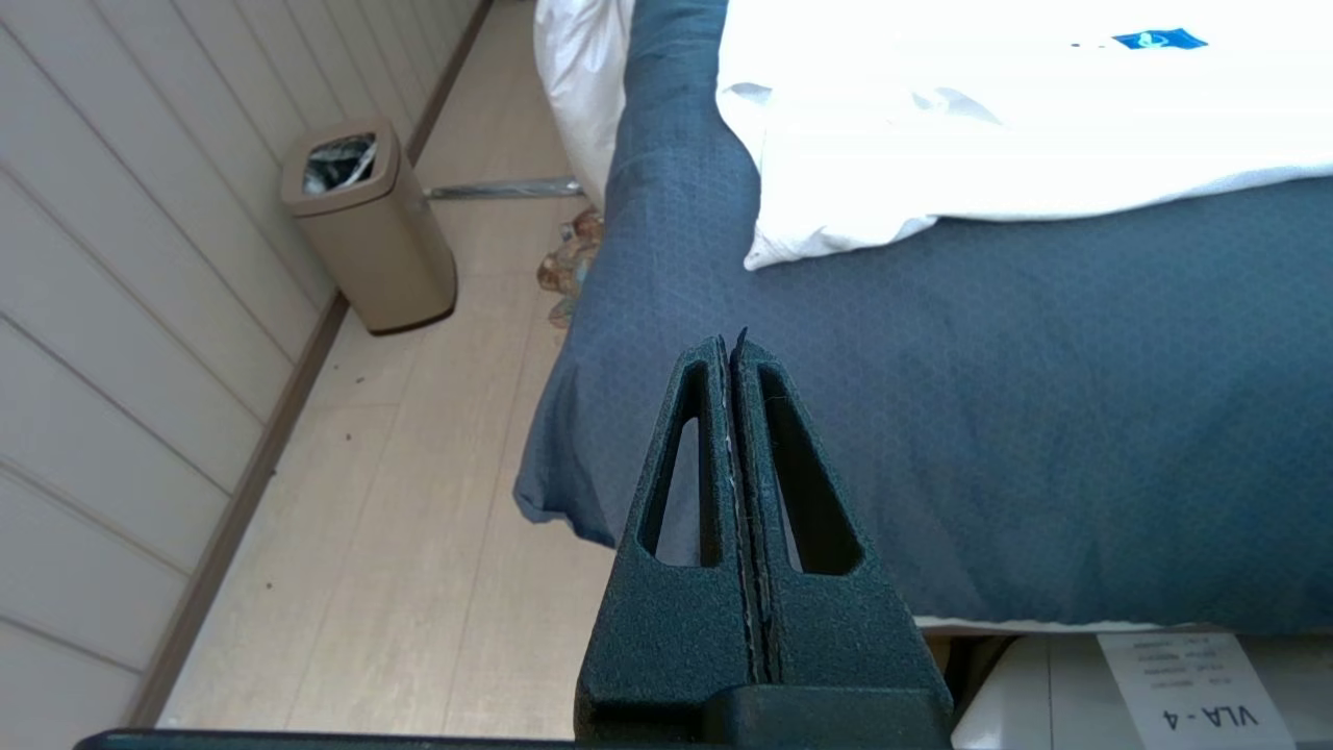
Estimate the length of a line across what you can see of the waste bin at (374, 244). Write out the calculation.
Physical size ≈ 40.9 cm
Opposite edges: (323, 131), (413, 328)
Apparent size = √((413 - 323)² + (328 - 131)²) = 217 px
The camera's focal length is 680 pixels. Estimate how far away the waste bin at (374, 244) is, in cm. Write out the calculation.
Depth = focal length × physical size / apparent size = 680 × 40.9 / 217 = 128.2 cm
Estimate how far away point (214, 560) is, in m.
1.150
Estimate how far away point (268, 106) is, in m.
1.257
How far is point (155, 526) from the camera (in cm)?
105.1
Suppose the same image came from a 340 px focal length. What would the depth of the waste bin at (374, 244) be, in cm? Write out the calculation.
Depth = focal length × physical size / apparent size = 340 × 40.9 / 217 = 64.1 cm
